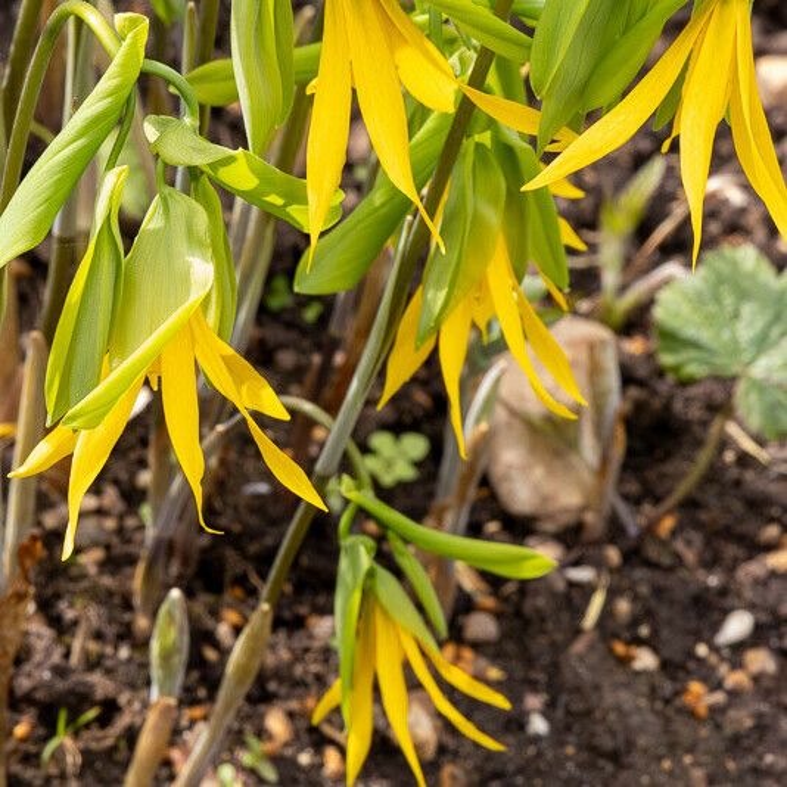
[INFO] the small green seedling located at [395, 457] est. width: 26 millimeters
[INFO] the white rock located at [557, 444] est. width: 54 millimeters
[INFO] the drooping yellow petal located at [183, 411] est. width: 8 millimeters
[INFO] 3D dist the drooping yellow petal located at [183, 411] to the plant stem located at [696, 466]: 404 millimeters
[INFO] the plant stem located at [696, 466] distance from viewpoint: 820 millimeters
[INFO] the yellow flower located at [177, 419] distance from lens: 454 millimeters
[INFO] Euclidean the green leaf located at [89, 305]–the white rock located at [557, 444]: 408 millimeters
